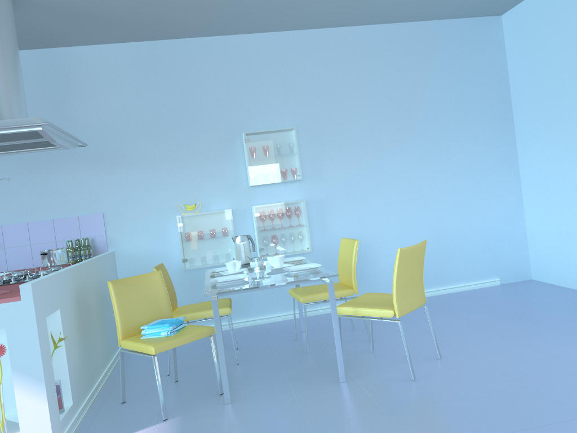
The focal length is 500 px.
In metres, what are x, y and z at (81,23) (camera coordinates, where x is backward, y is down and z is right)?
(-3.65, -1.41, -1.51)

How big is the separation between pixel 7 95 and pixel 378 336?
2.85 m

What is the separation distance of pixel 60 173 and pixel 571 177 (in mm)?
4132

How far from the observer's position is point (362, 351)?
3.22 meters

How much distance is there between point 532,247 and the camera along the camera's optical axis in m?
4.67

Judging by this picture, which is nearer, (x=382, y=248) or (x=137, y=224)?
(x=137, y=224)

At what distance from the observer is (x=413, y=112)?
4.55 m

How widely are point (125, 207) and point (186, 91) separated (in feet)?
3.62

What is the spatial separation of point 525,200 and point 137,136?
11.7 ft

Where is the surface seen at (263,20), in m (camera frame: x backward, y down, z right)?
(-4.05, -1.59, -0.20)

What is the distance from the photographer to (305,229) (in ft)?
13.9

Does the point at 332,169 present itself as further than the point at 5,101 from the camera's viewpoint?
Yes

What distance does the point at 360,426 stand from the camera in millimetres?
2187

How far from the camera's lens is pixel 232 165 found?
14.1ft

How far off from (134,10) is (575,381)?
139 inches

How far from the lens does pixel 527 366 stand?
2.62 meters

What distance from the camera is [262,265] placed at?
11.3 feet

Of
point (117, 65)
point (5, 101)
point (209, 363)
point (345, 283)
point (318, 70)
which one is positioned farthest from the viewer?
point (318, 70)

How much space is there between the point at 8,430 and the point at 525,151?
444 centimetres

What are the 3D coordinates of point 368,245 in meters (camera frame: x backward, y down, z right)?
(-4.49, 0.26, 0.72)

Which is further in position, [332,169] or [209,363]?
[332,169]

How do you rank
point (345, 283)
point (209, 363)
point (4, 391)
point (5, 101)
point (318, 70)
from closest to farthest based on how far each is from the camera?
point (4, 391) < point (5, 101) < point (209, 363) < point (345, 283) < point (318, 70)

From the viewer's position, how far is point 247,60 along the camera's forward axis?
14.1 feet
